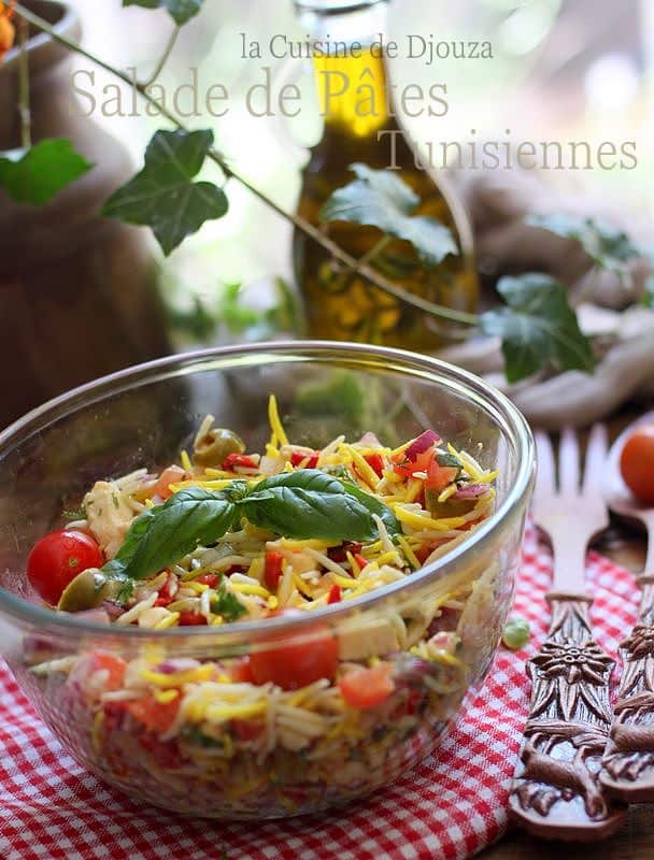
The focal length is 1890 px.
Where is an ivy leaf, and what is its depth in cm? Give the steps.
Location: (389, 212)
Edge pixels: (338, 188), (457, 249)
Span in the image = √((457 − 338)² + (249 − 188)²) = 134 px
True span ≈ 6.4 cm
Depth = focal length × true span / span in the image = 1890 × 6.4 / 134 = 90.3 cm
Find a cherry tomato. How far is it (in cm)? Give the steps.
Location: (296, 657)
Edge pixels: (252, 669), (338, 646)
Span in the image = √((338 − 252)² + (669 − 646)²) = 89 px
True span ≈ 3.0 cm
Depth = focal length × true span / span in the image = 1890 × 3.0 / 89 = 63.7 cm
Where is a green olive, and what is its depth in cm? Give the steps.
Location: (88, 590)
Edge pixels: (57, 604), (119, 579)
Span in the image = √((119 − 57)² + (604 − 579)²) = 67 px
True span ≈ 2.5 cm
Depth = focal length × true span / span in the image = 1890 × 2.5 / 67 = 70.5 cm
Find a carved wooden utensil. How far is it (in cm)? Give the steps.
Location: (568, 661)
Edge pixels: (565, 839), (571, 432)
Span in the image = √((571 − 565)² + (839 − 432)²) = 407 px
True span ≈ 15.7 cm
Depth = focal length × true span / span in the image = 1890 × 15.7 / 407 = 72.9 cm
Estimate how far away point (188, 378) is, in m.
0.849
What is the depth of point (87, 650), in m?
0.659
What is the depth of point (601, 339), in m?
1.023
